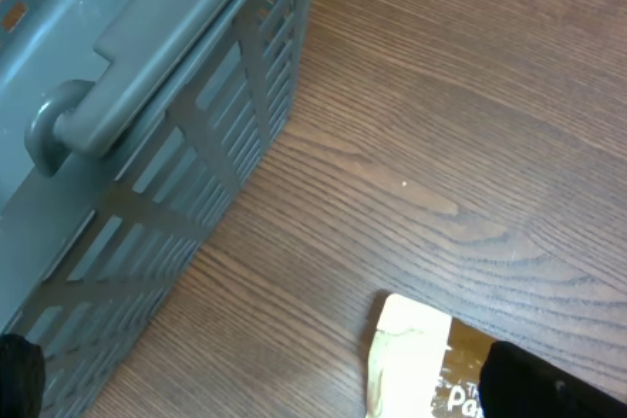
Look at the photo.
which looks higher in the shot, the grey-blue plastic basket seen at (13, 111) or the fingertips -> the grey-blue plastic basket seen at (13, 111)
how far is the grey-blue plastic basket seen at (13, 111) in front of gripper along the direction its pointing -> 30.7 centimetres
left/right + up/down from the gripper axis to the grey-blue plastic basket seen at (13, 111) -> left by 20.4 centimetres, down by 3.2 centimetres
